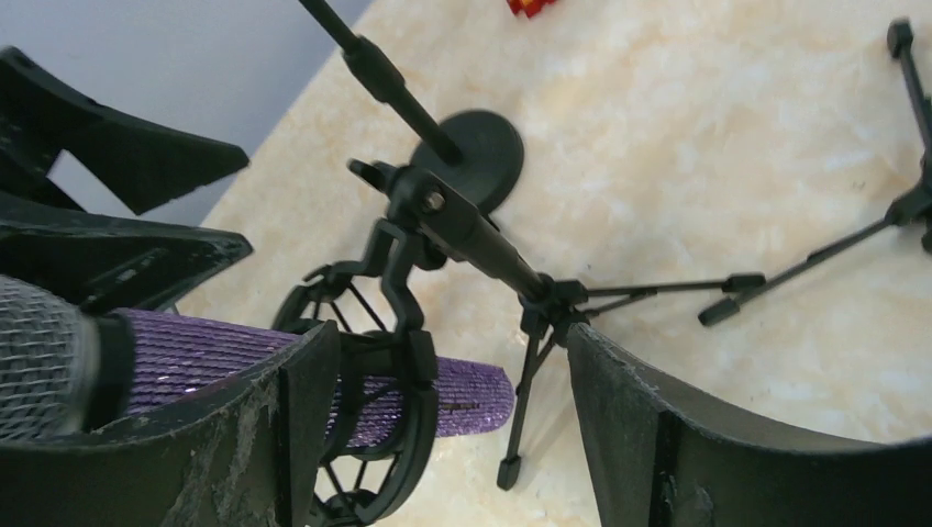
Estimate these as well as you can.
For the fingers to line up with the small tripod stand at [910, 208], the hand should shift twenty-two centimetres right.
The estimated depth of the glittery purple microphone at [192, 350] from the camera is twelve centimetres.
In this image, the glittery purple microphone at [192, 350] sits on the gripper's left.
Projected onto the approach axis, the distance from the fingertips to the small tripod stand at [910, 208] comes to nine centimetres.
